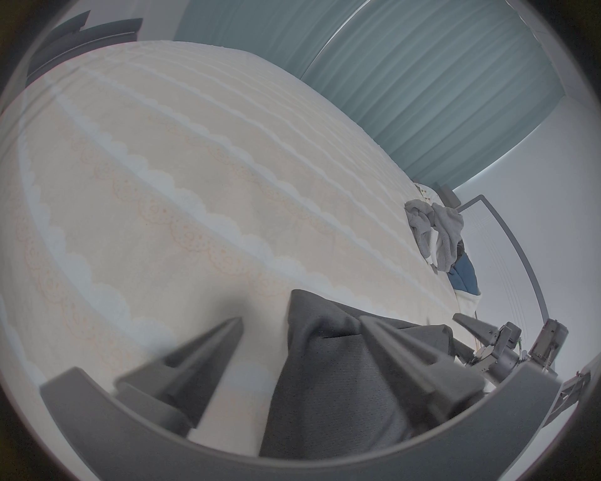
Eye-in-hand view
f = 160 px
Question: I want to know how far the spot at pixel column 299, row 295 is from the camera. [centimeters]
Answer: 11.1

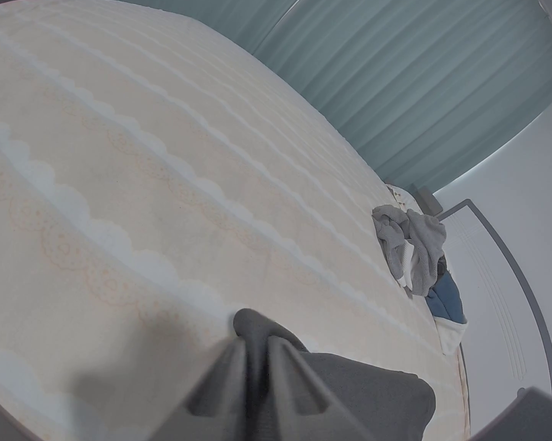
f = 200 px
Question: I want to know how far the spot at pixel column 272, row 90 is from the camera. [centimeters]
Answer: 51.6

